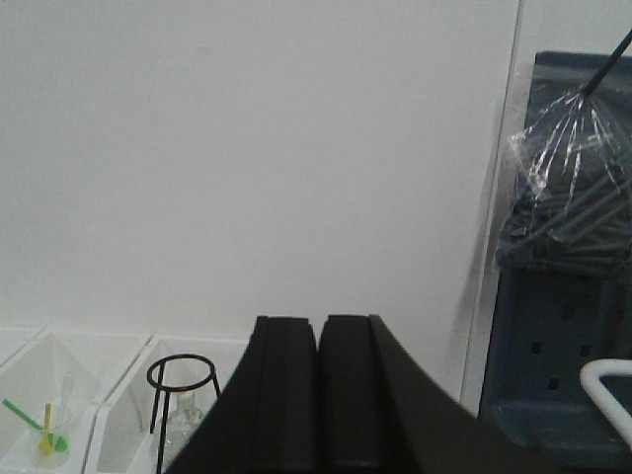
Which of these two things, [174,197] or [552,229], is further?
[174,197]

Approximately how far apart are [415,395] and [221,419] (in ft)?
0.104

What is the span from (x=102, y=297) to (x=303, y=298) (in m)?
0.291

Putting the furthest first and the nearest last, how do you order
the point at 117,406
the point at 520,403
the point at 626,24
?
the point at 520,403, the point at 626,24, the point at 117,406

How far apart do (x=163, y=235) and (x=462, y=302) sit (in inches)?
17.25

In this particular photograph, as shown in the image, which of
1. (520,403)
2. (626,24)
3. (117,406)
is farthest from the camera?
(520,403)

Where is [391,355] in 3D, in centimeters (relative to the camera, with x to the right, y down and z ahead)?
(1.5, 2.6, 9.6)

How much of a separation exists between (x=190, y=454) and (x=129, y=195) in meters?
0.656

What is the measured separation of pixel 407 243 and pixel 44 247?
1.676 feet

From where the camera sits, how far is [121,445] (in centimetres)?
58.0

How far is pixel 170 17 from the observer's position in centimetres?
62.2

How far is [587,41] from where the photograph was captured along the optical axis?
0.624 metres

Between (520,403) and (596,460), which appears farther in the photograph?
(520,403)

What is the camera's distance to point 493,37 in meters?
0.624

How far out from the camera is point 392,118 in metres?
0.648

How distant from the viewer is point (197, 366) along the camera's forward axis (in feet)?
2.087

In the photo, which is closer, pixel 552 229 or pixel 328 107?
pixel 552 229

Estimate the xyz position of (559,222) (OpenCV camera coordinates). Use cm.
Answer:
(29.2, 0.0, 58.2)

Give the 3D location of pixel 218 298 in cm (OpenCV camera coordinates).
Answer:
(-13.8, 11.1, 71.1)

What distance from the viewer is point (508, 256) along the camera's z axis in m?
0.593

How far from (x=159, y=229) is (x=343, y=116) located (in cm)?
30.0

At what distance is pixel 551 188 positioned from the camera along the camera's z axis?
588 millimetres

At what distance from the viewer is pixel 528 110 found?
2.017 ft
